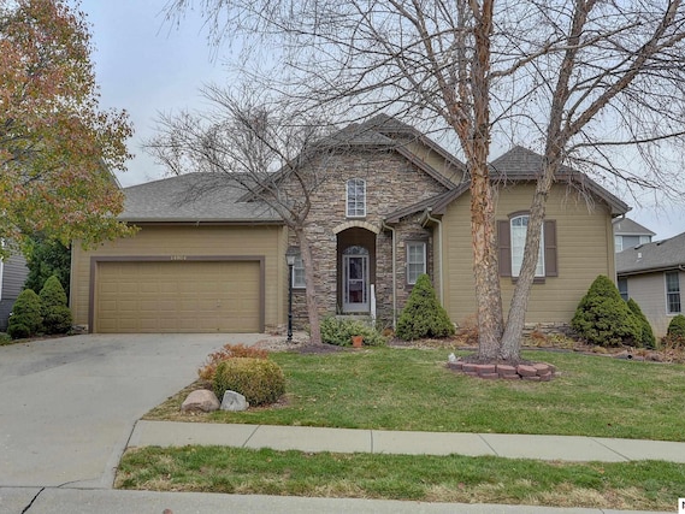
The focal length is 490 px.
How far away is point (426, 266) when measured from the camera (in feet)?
51.6

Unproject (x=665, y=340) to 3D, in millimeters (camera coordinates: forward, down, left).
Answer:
(12641, 2164, -8416)

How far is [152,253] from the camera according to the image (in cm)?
1504

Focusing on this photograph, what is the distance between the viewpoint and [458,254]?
13716 millimetres

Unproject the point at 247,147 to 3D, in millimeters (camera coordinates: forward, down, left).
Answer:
(11061, -2452, 2123)

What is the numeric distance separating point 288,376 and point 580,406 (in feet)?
14.4

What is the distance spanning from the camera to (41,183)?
10218 mm

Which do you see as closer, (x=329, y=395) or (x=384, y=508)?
(x=384, y=508)

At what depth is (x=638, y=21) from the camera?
22.4 feet

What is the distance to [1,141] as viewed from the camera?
32.6ft

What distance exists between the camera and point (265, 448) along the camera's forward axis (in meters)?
4.80

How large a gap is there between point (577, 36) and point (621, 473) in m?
5.30

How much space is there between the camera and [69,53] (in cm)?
1081

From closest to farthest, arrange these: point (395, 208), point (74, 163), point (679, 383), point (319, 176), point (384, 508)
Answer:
point (384, 508)
point (679, 383)
point (74, 163)
point (319, 176)
point (395, 208)

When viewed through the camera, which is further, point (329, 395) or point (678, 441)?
point (329, 395)

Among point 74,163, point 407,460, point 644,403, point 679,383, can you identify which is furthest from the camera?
point 74,163

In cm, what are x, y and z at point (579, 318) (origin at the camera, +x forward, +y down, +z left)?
(1299, 164, -633)

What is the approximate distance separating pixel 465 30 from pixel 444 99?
115cm

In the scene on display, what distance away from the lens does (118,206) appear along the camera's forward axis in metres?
11.2

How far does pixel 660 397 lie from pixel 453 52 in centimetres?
586

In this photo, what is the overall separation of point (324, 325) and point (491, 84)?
710 cm

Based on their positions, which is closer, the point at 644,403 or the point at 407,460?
the point at 407,460

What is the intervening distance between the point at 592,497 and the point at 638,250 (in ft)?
77.9
